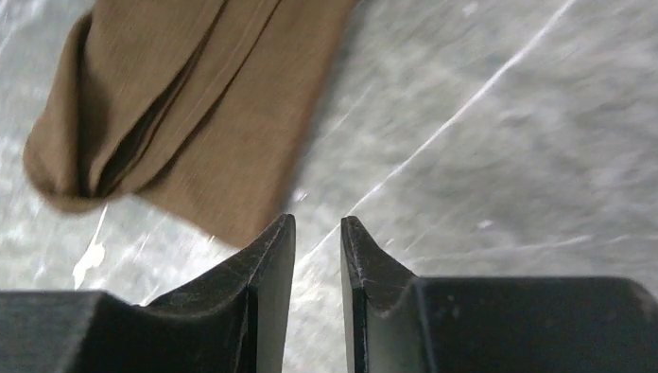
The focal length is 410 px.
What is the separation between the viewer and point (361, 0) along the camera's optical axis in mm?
218

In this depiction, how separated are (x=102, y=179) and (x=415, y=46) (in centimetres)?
18.6

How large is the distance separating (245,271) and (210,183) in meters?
0.148

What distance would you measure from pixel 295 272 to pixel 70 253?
0.521 feet

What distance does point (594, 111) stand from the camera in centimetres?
18.8

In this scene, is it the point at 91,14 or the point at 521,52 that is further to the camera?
the point at 91,14

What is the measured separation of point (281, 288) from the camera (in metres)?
0.120

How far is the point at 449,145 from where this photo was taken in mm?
206

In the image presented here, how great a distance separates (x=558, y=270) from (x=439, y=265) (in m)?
0.055

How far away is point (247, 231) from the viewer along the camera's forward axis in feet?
0.727

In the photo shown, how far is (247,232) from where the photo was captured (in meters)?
0.222

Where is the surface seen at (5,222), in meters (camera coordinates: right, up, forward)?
(-0.227, -0.025, 0.288)

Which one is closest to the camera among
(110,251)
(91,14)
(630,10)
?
(630,10)

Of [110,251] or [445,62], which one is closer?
[445,62]

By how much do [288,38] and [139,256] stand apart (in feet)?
0.529

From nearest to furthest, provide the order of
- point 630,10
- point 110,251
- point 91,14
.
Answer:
point 630,10 < point 91,14 < point 110,251

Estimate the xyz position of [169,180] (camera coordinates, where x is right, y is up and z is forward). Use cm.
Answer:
(-9.2, 0.4, 23.7)

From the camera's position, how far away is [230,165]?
0.226 metres

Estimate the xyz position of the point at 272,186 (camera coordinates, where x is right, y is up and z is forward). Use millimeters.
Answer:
(-30, 0, 216)

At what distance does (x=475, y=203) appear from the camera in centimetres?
20.4

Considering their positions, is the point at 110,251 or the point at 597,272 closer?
the point at 597,272

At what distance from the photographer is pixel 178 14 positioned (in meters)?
0.233

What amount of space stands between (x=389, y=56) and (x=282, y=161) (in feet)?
0.259
